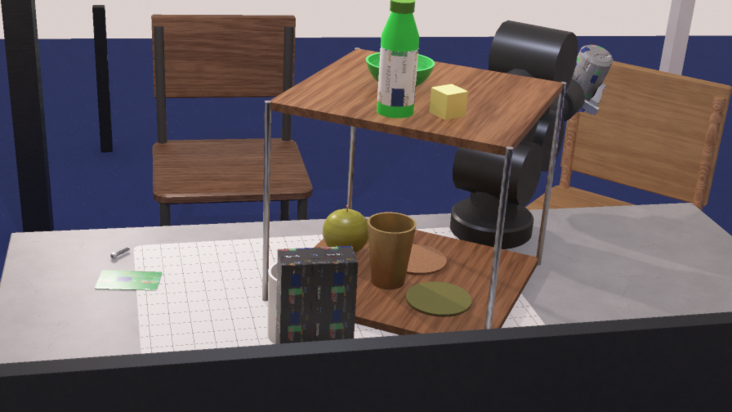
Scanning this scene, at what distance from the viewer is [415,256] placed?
1509 mm

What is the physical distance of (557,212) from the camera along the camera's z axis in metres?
1.719

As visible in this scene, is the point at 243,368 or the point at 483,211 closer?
the point at 243,368

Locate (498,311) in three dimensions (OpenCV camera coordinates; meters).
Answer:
(0.182, 0.145, 1.379)

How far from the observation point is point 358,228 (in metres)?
1.478

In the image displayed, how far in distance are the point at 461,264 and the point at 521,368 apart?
1.822 feet

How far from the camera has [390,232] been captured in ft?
4.506

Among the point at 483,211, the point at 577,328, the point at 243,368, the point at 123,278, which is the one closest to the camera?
the point at 243,368

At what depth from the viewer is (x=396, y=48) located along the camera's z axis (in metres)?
1.210

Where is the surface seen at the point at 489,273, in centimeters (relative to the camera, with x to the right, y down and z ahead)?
(18.2, 9.9, 148.0)

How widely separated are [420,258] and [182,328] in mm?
379

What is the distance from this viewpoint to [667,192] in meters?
2.749

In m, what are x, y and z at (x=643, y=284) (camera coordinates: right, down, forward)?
(0.413, 0.117, 1.498)

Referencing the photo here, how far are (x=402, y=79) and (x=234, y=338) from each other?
0.397m

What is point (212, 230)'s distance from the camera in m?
1.585

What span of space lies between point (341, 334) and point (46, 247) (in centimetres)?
54.4

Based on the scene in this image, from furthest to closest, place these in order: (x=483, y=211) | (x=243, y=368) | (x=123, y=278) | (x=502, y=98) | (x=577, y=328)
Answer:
1. (x=483, y=211)
2. (x=123, y=278)
3. (x=502, y=98)
4. (x=577, y=328)
5. (x=243, y=368)

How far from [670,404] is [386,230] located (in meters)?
0.536

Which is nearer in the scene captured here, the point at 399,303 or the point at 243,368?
the point at 243,368

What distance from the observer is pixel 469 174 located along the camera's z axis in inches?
61.45

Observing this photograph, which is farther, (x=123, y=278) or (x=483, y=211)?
(x=483, y=211)

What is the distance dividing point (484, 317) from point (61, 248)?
638mm

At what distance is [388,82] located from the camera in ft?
4.038
